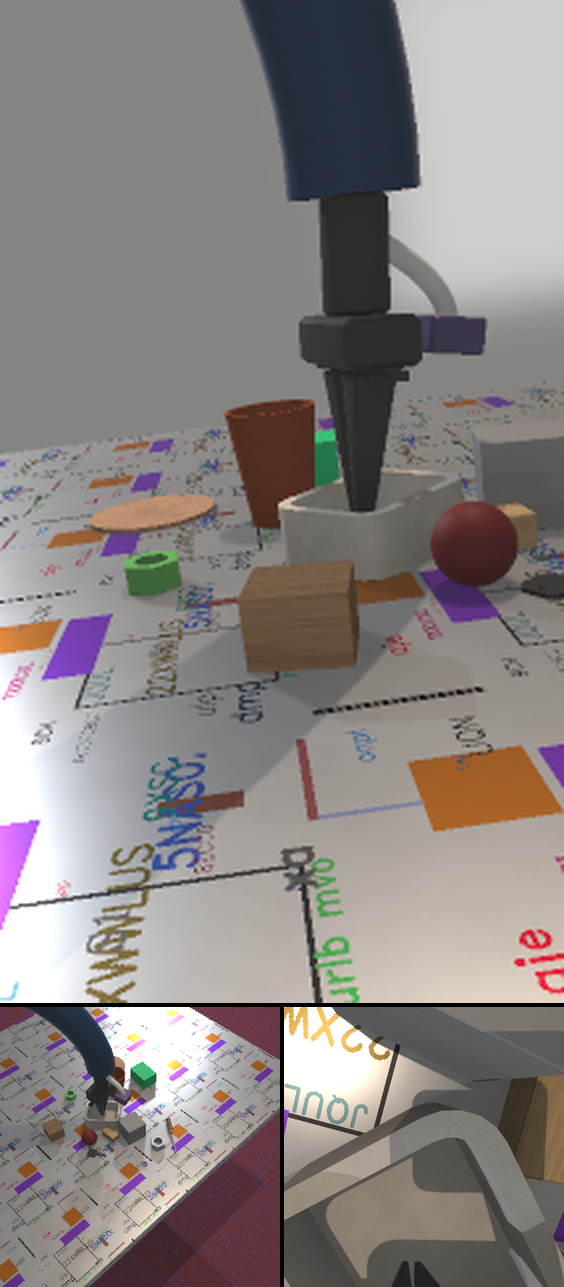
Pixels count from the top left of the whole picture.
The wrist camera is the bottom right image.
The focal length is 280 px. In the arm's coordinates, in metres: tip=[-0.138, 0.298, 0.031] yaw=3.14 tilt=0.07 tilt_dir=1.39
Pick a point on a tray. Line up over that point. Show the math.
Tray: at (412, 1224)
Spot straight below the gripper: (409, 1256)
Offset right in the picture ~ 0.000 m
Offset up in the picture ~ 0.015 m
Picture right, in the arm's axes = (cos(yaw), sin(yaw)) = (cos(3.14), sin(3.14)) = (-1.000, 0.002)
Picture up, in the arm's axes = (-sin(yaw), cos(yaw)) = (-0.002, -1.000)
Move = offset right * picture right + offset up * picture up = 0.000 * (-1.000, 0.002) + 0.015 * (-0.002, -1.000) = (0.000, -0.015) m
Target = tip + move = (-0.138, 0.298) + (0.000, -0.015) = (-0.138, 0.283) m
Distance to move = sqrt(0.000**2 + (-0.015)**2) = 0.015 m
Already lined up (within 0.02 m)? 0.015 < 0.02, so yes
